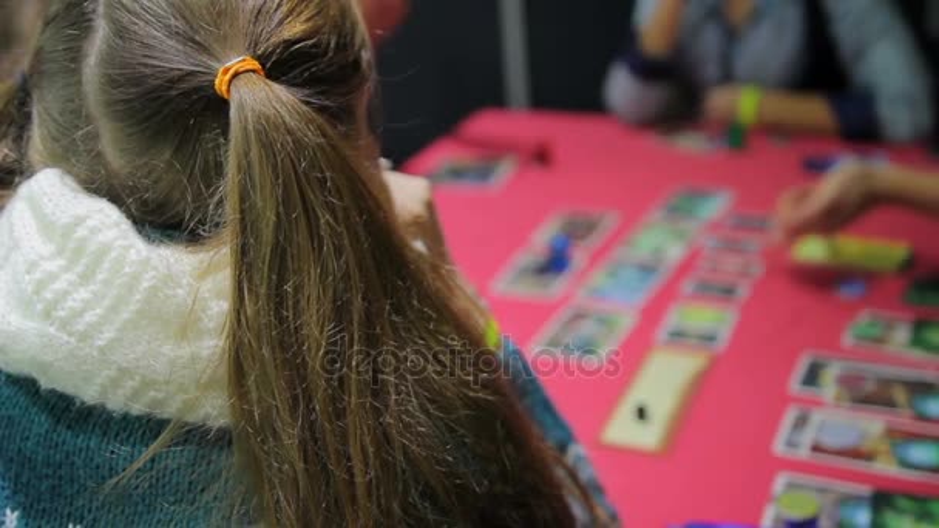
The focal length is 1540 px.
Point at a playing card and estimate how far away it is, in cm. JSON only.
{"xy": [586, 331], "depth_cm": 113.1}
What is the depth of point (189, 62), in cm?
79.3
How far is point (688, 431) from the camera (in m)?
1.02
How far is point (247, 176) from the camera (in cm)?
78.0
